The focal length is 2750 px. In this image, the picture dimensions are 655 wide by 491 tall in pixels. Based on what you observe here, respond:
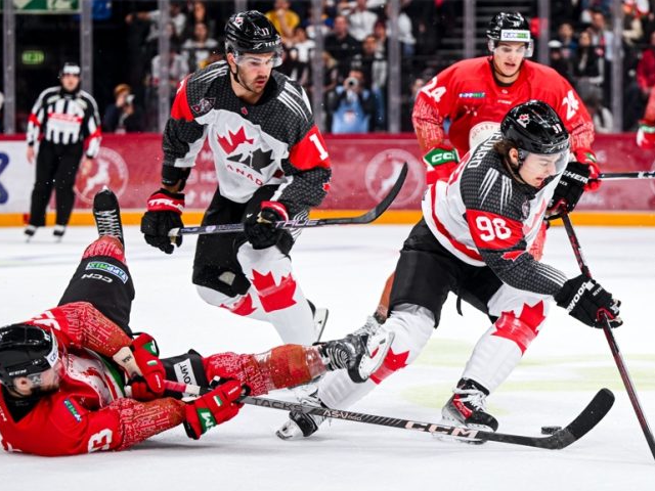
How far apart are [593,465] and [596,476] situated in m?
0.22

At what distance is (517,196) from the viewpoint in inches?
281

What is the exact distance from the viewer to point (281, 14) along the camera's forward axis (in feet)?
70.3

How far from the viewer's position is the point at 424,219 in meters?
7.95

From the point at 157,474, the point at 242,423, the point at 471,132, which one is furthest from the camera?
the point at 471,132

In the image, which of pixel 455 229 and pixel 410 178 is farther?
pixel 410 178

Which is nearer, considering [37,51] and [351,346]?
[351,346]

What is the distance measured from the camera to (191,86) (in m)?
8.45

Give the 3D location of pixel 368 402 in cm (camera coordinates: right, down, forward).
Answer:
(13, 48, 844)

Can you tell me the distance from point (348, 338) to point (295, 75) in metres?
14.1

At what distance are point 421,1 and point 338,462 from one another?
48.9 feet

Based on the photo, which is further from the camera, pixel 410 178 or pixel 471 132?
pixel 410 178

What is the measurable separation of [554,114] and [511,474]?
107 centimetres

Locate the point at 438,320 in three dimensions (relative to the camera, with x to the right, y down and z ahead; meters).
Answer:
(0.31, 0.21, 7.58)

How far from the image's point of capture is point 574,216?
2102 cm

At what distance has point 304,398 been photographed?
26.9ft

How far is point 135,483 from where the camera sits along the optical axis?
6.39m

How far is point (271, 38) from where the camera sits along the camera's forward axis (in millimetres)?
8150

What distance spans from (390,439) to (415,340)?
0.29m

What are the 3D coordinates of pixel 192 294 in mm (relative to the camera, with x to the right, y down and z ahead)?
(-657, 237, 13420)

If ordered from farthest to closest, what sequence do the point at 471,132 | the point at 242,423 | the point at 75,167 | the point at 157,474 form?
the point at 75,167
the point at 471,132
the point at 242,423
the point at 157,474

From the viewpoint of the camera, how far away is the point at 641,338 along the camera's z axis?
11.0 meters

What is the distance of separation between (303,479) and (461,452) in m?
0.71
